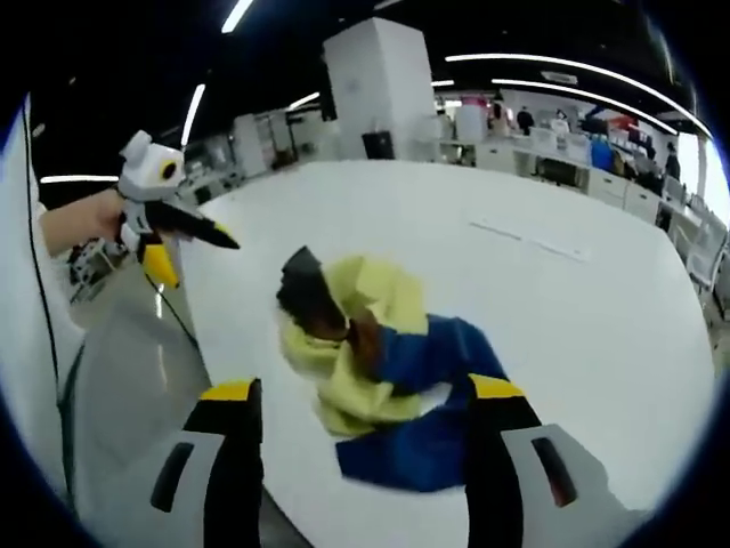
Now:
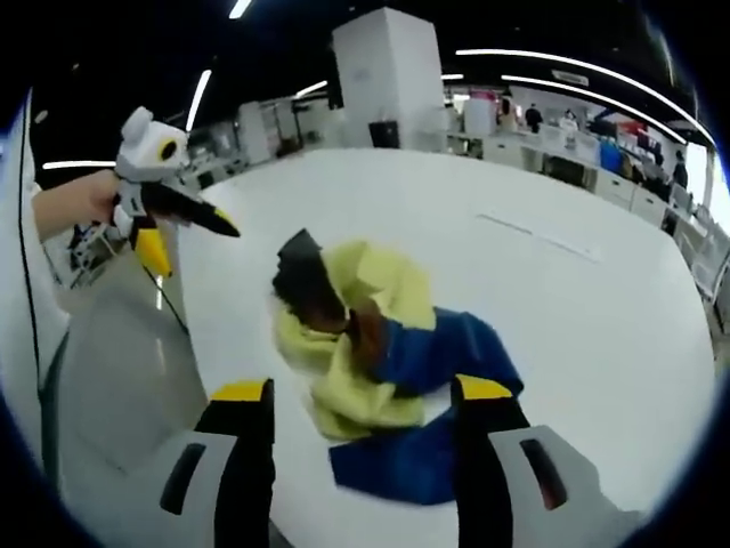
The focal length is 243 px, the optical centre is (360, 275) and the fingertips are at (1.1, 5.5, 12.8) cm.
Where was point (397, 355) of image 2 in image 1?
[393, 357]
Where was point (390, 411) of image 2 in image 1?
[389, 408]
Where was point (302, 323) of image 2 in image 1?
[307, 333]
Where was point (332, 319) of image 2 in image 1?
[333, 328]
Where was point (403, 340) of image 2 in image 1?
[398, 345]
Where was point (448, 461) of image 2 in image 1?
[456, 456]
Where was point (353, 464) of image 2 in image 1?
[357, 457]
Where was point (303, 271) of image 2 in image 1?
[306, 285]
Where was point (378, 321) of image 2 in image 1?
[374, 329]
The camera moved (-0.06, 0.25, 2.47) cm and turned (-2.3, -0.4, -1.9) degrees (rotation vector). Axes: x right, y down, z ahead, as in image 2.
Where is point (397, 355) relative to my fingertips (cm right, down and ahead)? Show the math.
Match in image 1: (393, 357)
Lens distortion: small
With the camera's turn undone = (393, 357) rotated by (2.3, 0.4, 1.9) degrees = (392, 347)
Parallax in y = 347 − 355 = -8 px, too small to triangulate
Depth ≈ 17.2 cm
Right of the camera ≈ 2.7 cm
Down from the camera ≈ 5.9 cm
From the fingertips = (right, down, depth) − fingertips = (2.7, 5.9, 17.2) − (1.1, 5.5, 12.8) = (1.6, 0.4, 4.4) cm
Between the fingers? no
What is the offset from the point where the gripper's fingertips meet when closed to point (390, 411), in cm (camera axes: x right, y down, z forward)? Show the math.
Match in image 1: (389, 408)
Lens distortion: significant, but it mostly cancels in the depth
With the camera's turn undone = (389, 408) rotated by (2.3, 0.4, 1.9) degrees = (386, 397)
Parallax in y = 397 − 411 = -14 px
Pixels from centre = 397 − 275 = 122 px
Depth = (focal length × move down − pixels from centre × move ahead) ÷ parallax = (243 × 0.25 − 122 × 2.47) ÷ (-14) = (60.75 − 301.34) ÷ (-14) = -240.59 ÷ (-14) = 17.2 cm
Right of the camera ≈ 2.4 cm
Down from the camera ≈ 11.0 cm
From the fingertips = (right, down, depth) − fingertips = (2.4, 11.0, 17.2) − (1.1, 5.5, 12.8) = (1.3, 5.5, 4.4) cm
Between the fingers? no
